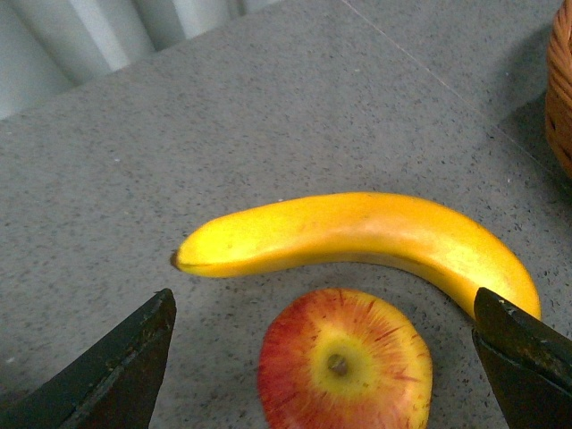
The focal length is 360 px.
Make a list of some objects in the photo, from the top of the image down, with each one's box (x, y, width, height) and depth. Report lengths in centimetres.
white curtain: [0, 0, 278, 119]; 29.9 cm
yellow banana: [175, 192, 366, 127]; 17.3 cm
red yellow apple: [257, 289, 176, 140]; 12.9 cm

